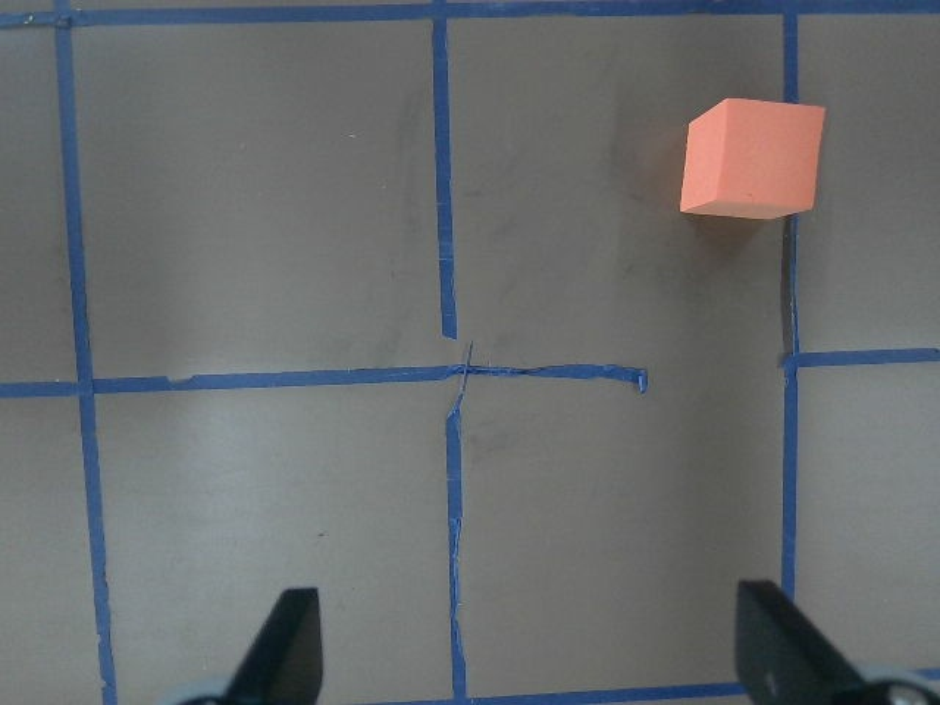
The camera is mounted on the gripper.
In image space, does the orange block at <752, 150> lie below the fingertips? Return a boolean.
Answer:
False
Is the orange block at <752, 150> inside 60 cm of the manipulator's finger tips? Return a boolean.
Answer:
True
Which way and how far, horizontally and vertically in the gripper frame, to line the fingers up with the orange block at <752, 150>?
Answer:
Right 14.8 cm, up 15.1 cm
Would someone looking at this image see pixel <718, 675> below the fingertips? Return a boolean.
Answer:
True
